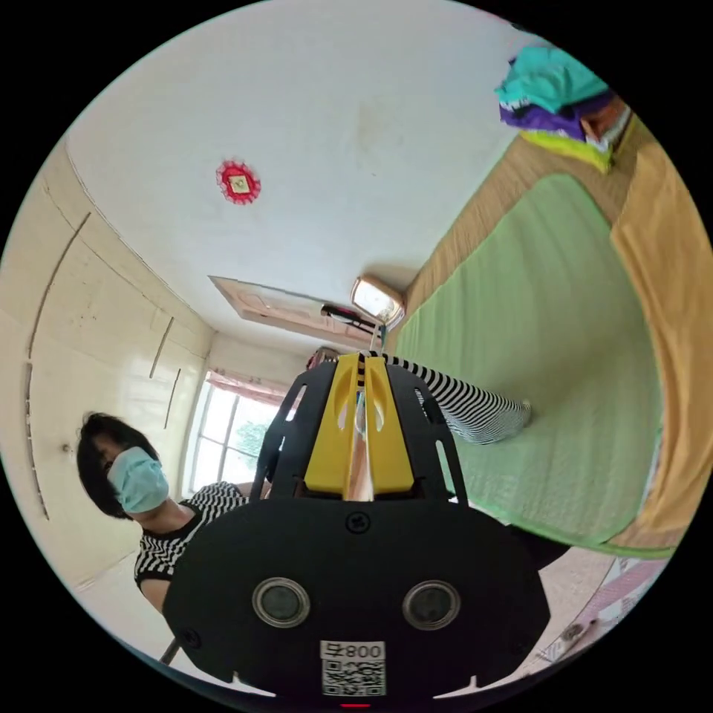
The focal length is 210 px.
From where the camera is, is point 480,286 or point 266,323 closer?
point 480,286

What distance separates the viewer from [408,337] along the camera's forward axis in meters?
1.317

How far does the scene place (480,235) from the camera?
665mm

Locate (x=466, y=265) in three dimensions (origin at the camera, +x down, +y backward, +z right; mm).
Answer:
(-421, -754, 490)

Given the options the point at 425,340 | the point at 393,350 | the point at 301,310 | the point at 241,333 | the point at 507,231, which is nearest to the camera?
the point at 507,231

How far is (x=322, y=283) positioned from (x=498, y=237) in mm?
1482

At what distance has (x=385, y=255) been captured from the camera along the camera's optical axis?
1.300 m

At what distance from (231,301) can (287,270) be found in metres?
1.371

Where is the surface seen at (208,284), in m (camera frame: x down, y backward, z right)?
(-0.982, -2.099, -1.799)

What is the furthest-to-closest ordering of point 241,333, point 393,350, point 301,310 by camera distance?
point 241,333 > point 301,310 > point 393,350

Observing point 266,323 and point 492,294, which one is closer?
point 492,294

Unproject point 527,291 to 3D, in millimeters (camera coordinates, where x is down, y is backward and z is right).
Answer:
(-195, -421, 472)

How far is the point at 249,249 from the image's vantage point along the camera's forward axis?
1460 millimetres

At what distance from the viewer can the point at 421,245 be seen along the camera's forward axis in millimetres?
1137

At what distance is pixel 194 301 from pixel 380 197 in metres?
3.121

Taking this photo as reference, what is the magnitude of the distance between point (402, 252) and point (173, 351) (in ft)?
12.268

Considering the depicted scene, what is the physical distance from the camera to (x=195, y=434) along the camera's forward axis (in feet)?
11.437

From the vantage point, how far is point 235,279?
1.929m

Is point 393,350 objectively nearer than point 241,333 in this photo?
Yes

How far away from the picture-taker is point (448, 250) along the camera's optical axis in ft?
3.135

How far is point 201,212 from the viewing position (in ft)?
3.444

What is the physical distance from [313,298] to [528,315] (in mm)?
1960

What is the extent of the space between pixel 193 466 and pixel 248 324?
11.252ft
